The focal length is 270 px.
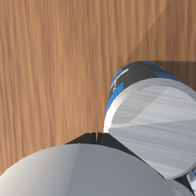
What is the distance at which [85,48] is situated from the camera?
27.1 centimetres

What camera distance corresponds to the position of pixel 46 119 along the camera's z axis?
29.2 centimetres

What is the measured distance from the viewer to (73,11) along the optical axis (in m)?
0.264

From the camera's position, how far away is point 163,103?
6.06 inches

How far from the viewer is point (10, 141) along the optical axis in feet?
0.988

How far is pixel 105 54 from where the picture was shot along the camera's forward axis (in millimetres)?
271

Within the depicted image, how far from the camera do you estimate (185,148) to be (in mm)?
159

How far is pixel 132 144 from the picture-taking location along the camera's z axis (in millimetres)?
161

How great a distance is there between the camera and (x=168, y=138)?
6.23 inches
